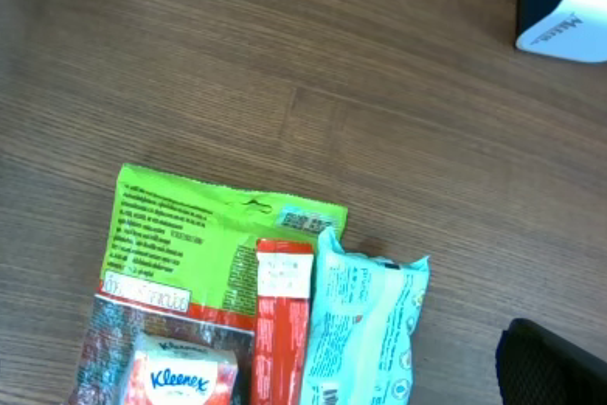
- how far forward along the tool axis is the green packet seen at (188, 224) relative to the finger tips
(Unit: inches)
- 6.8 inches
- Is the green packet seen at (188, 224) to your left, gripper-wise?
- yep
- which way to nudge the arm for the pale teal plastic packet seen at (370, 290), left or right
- right
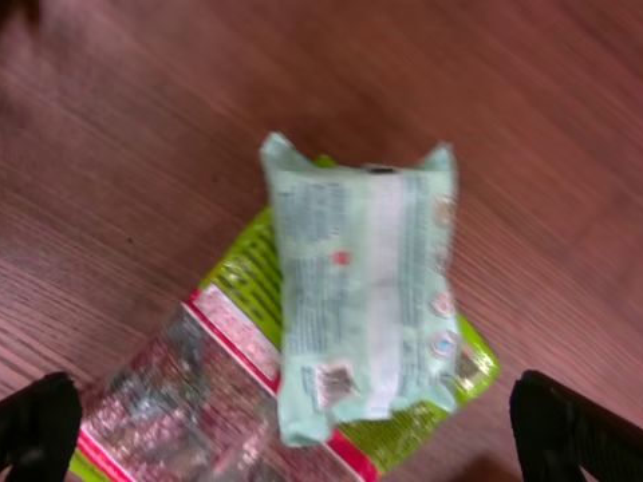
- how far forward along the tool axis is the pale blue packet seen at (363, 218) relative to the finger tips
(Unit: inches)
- 3.2 inches
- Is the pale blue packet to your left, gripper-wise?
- nope
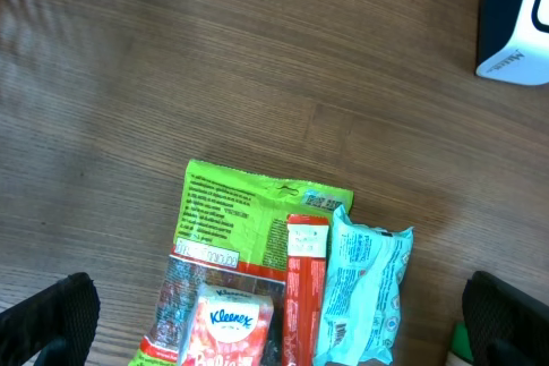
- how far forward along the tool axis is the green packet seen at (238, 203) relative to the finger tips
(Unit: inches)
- 6.8 inches
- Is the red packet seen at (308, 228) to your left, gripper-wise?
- nope
